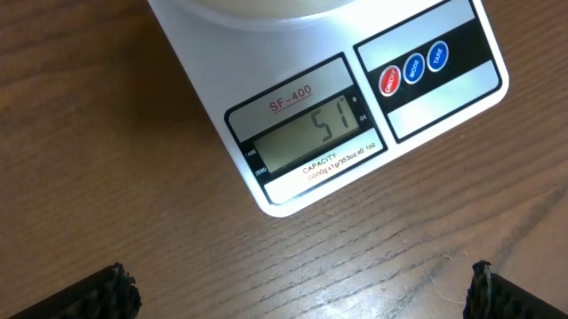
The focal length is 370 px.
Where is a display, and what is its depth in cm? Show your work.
Position in the image: (328, 122)
Edges: (261, 157), (351, 112)
Span in pixels = sqrt((351 - 261)**2 + (157 - 112)**2) = 101 px
True span ~ 5.1 cm
Distance = focal length * true span / span in pixels = 370 * 5.1 / 101 = 18.7 cm
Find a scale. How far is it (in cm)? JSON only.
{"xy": [330, 88], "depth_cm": 18.7}
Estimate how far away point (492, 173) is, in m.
0.22
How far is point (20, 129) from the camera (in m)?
0.19
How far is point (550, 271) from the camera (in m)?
0.23
